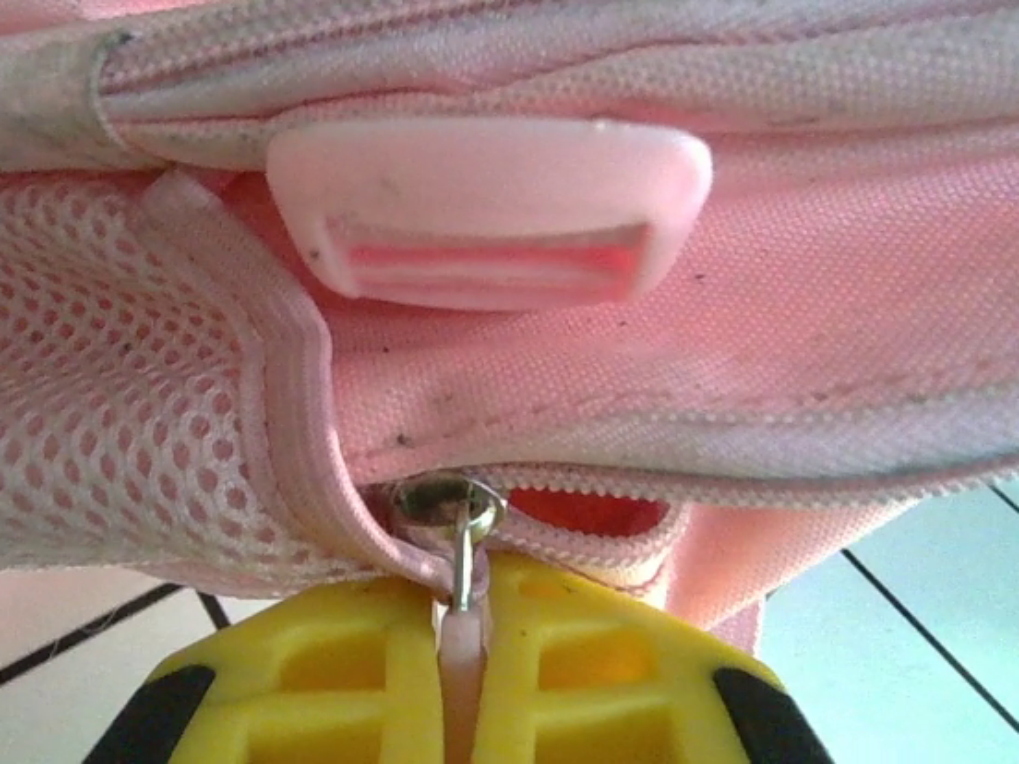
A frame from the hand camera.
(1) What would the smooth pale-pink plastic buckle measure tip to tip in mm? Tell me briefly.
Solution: I'd say 35 millimeters.
